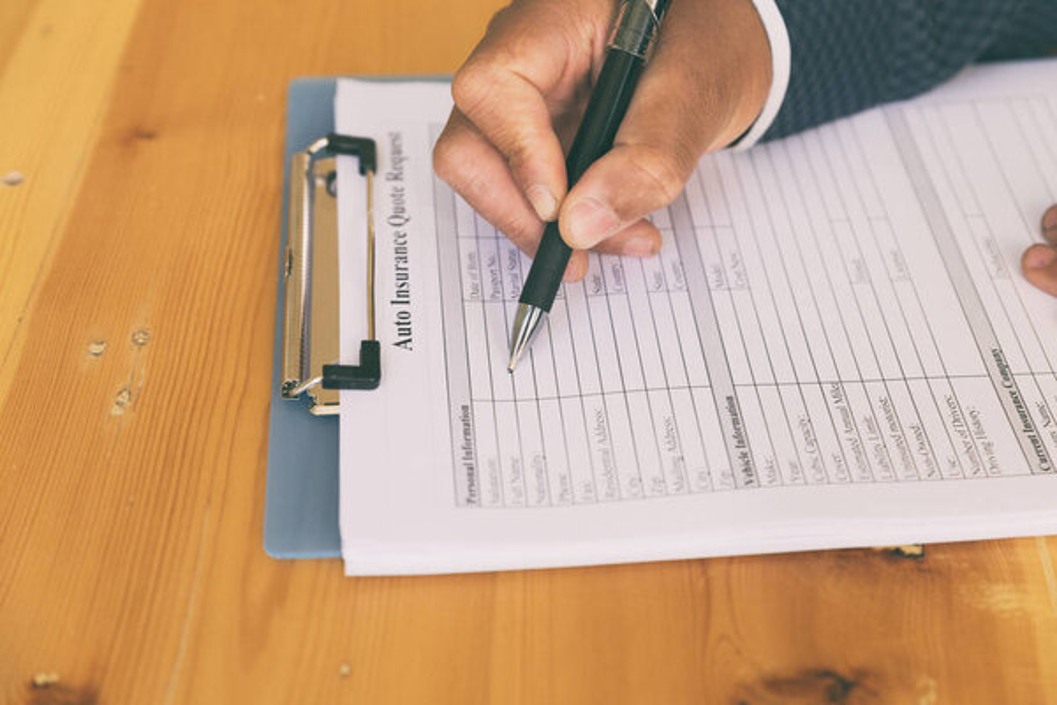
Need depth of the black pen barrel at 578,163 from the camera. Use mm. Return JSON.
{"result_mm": 502}
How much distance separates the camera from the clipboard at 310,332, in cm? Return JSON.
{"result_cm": 49.9}
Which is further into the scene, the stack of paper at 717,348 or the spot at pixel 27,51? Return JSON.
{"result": "spot at pixel 27,51"}
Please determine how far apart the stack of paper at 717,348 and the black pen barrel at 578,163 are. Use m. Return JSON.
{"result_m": 0.093}
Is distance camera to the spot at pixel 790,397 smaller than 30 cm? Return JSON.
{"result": false}
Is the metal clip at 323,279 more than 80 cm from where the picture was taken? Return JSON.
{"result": false}
